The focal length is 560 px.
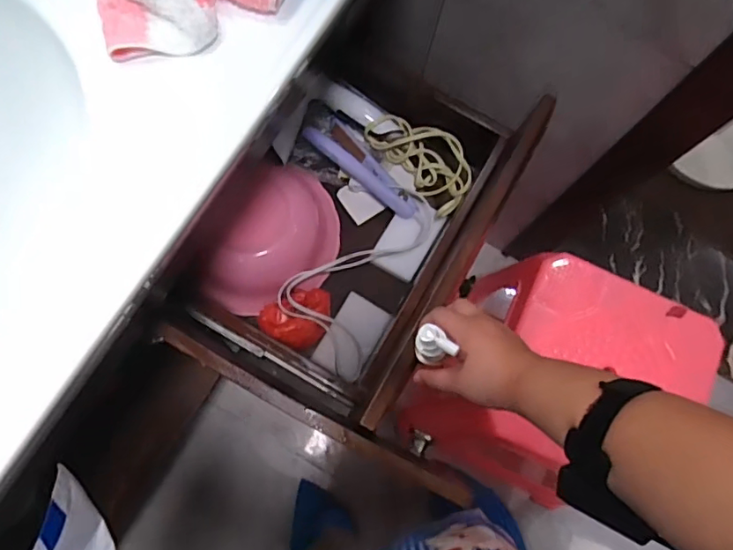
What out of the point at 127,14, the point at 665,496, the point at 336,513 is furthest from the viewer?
the point at 336,513

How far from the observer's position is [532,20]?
675 millimetres

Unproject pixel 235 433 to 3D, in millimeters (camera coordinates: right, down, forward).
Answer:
(-264, 319, 1128)

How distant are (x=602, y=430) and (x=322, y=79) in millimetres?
544

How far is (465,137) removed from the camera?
702 mm

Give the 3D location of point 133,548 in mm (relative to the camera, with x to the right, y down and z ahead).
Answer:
(-444, 521, 1065)

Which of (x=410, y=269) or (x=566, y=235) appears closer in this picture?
(x=410, y=269)

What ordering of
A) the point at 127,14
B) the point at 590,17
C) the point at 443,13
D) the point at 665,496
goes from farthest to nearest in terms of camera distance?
the point at 443,13
the point at 590,17
the point at 127,14
the point at 665,496

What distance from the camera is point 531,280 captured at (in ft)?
2.683

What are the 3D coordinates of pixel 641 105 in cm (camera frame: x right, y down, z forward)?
(35.0, -21.6, 71.1)

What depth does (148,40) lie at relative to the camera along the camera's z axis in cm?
39.4

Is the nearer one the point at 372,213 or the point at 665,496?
the point at 665,496

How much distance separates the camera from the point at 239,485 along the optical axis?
43.73 inches

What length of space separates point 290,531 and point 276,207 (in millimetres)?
717

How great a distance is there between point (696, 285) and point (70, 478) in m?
1.306

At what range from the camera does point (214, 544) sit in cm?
108.4

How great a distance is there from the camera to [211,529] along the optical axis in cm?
109.1

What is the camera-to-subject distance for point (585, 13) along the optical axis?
0.632 metres

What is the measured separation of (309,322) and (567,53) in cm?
45.4

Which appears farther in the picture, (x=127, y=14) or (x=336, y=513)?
(x=336, y=513)

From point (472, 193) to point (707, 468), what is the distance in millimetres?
434

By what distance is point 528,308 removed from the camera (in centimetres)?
78.5

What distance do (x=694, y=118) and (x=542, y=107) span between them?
7.91 inches
